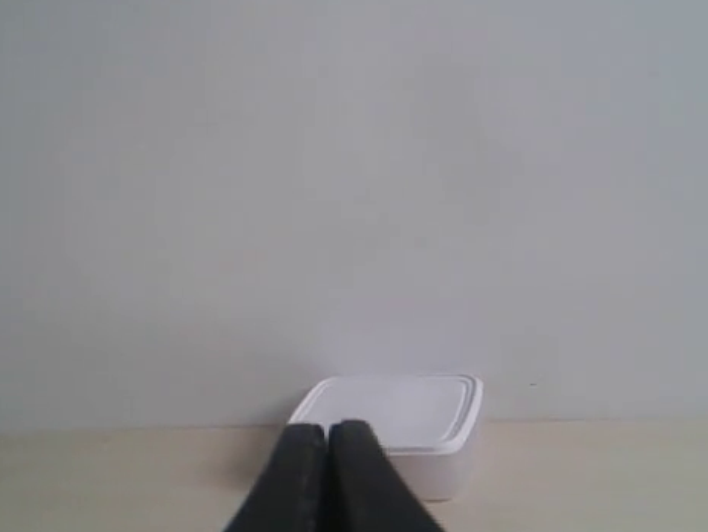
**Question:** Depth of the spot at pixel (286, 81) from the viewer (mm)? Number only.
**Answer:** 708

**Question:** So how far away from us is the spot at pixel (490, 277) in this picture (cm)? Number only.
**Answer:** 74.1

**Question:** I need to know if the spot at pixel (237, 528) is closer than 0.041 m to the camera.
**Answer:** no

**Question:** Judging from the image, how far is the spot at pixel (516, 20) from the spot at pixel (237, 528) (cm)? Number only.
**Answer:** 62.0

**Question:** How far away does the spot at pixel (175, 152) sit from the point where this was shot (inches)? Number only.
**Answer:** 30.2

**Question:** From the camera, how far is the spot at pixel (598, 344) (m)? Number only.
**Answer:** 0.744

